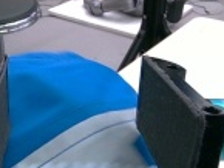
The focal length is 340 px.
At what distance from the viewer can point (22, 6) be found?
1136mm

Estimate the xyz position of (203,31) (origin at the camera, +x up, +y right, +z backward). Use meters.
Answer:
(0.120, 0.199, -0.808)

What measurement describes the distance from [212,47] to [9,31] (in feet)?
2.066

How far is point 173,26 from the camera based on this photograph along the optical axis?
7.987ft

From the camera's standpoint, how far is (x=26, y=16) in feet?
3.628

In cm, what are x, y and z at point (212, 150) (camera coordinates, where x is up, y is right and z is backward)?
(-1.4, 2.1, -7.9)

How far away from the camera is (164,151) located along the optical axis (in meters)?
0.094

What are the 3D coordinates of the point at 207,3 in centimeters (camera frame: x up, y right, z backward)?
(64.0, 73.4, -282.8)

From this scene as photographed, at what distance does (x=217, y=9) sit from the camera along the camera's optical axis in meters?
2.720

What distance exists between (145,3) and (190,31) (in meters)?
0.830

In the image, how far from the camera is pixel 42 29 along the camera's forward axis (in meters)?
2.319

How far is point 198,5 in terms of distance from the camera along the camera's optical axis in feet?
9.198

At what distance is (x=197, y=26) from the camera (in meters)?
0.853

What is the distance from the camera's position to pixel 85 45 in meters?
2.123
